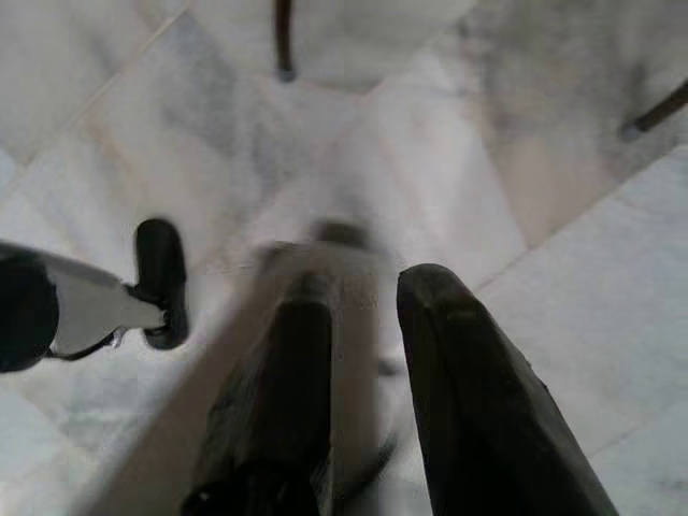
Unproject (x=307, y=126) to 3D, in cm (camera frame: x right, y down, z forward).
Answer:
(-5.0, -18.2, 60.5)

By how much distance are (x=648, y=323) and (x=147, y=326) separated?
28.07 inches

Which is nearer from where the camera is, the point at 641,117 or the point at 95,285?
the point at 95,285

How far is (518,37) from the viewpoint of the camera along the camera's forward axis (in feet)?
1.900

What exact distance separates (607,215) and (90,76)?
0.762m

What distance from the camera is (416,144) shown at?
60.7cm

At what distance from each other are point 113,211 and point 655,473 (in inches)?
36.17

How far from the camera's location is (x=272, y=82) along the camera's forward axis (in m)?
0.597

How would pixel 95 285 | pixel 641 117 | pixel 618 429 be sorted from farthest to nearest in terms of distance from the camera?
1. pixel 618 429
2. pixel 641 117
3. pixel 95 285

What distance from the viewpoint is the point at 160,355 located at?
659mm

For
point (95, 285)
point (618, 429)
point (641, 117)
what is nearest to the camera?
point (95, 285)

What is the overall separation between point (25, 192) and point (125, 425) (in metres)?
0.383

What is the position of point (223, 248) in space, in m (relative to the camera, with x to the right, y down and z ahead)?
(-0.178, -0.010, 0.634)

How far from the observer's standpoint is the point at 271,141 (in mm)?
609

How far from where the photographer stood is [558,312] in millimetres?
640

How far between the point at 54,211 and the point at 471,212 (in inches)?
24.13

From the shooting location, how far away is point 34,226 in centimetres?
63.9

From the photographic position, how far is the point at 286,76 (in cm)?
59.4

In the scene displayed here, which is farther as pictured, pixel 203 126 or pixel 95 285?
pixel 203 126

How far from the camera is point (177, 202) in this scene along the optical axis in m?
0.626

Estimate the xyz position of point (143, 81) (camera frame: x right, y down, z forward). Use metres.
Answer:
(-0.282, -0.246, 0.602)

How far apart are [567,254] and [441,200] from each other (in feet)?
0.662
